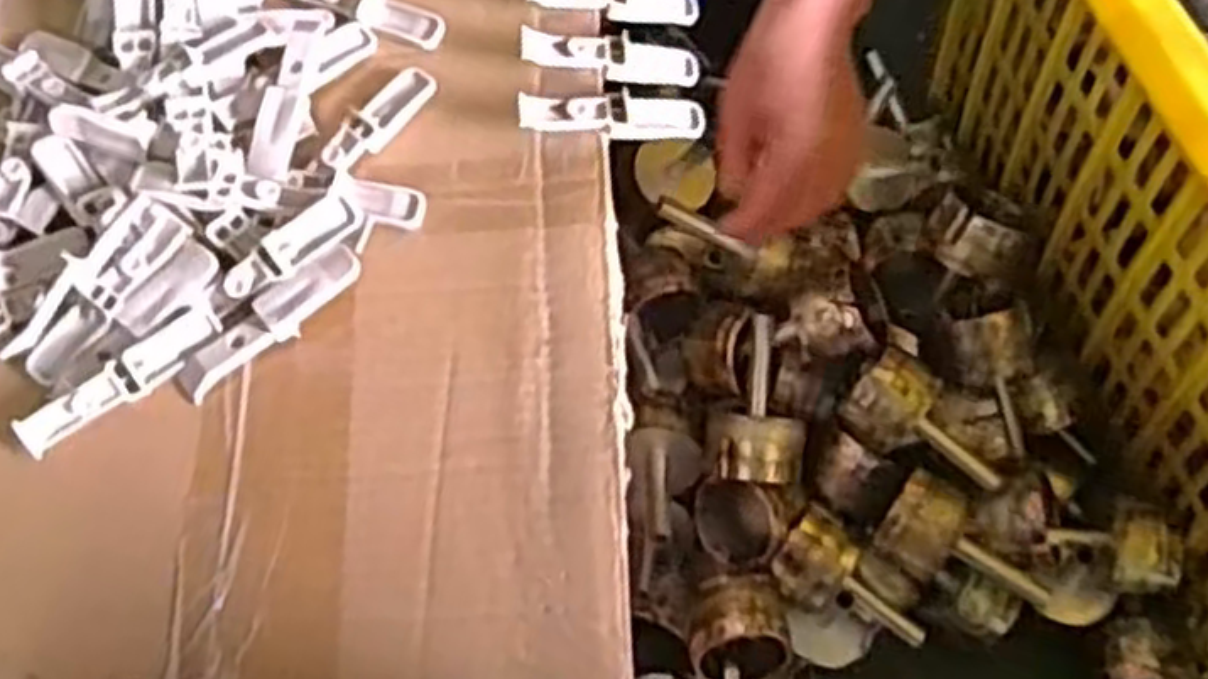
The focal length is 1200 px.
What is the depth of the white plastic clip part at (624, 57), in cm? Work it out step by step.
Edges: (520, 40), (704, 74)
Actual size ~ 10.5 cm
Size in pixels = sqrt((704 - 520)**2 + (74 - 40)**2) = 187 px
Distance = focal length * actual size / size in pixels = 1200 * 10.5 / 187 = 67.4 cm
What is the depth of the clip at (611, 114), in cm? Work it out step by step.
Edges: (517, 111), (707, 121)
Actual size ~ 10.3 cm
Size in pixels = sqrt((707 - 517)**2 + (121 - 111)**2) = 190 px
Distance = focal length * actual size / size in pixels = 1200 * 10.3 / 190 = 65.1 cm
